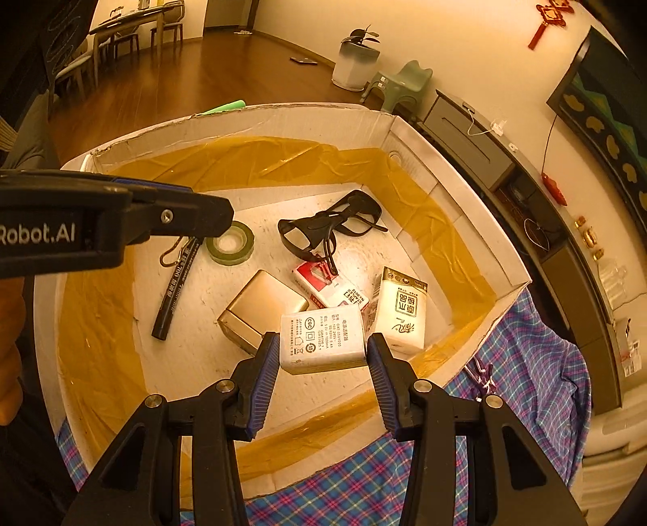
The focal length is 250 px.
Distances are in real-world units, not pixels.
spatial distance pixel (517, 217) to pixel (366, 478) - 145.1 cm
spatial distance pixel (402, 252) to pixel (349, 363) - 21.0 cm
spatial distance pixel (472, 374) to pixel (405, 421) - 23.3 cm
distance from camera to pixel (405, 421) - 6.3 cm
pixel (366, 478) z-depth - 16.2 cm
camera depth of pixel (472, 374) - 23.1 cm
estimated depth of pixel (509, 278) - 17.9 cm
